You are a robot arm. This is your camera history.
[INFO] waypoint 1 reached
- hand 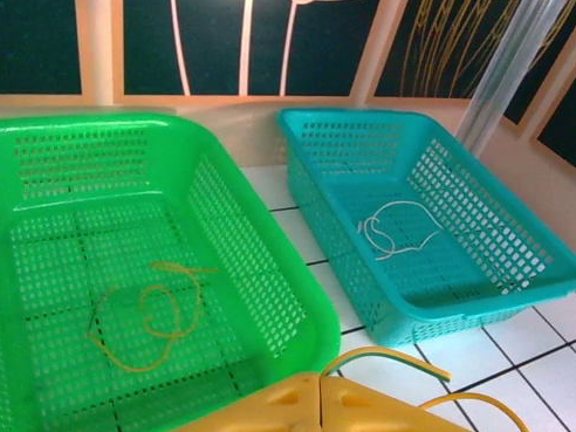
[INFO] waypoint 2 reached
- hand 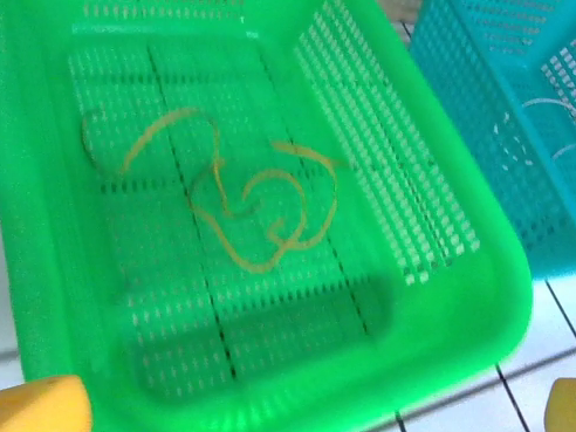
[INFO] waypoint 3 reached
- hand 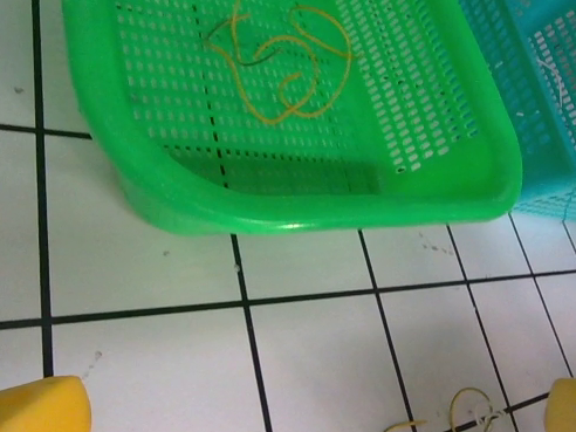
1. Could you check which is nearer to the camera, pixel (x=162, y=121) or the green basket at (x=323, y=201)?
the green basket at (x=323, y=201)
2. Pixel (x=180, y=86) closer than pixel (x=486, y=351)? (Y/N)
Y
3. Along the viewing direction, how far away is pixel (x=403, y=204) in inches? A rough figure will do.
8in
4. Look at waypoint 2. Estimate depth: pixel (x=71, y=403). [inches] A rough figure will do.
3in
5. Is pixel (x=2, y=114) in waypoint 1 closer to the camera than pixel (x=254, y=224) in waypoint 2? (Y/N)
N
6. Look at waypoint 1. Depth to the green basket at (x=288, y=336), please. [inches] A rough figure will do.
16in
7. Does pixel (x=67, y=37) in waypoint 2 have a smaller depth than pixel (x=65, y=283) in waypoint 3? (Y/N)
N
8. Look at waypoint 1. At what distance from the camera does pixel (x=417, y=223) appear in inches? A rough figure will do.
26in
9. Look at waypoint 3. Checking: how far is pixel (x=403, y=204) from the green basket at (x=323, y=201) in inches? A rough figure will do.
2in
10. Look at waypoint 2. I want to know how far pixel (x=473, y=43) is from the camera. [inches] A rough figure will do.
15in
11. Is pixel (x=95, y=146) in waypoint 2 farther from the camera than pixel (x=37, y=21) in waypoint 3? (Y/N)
Y
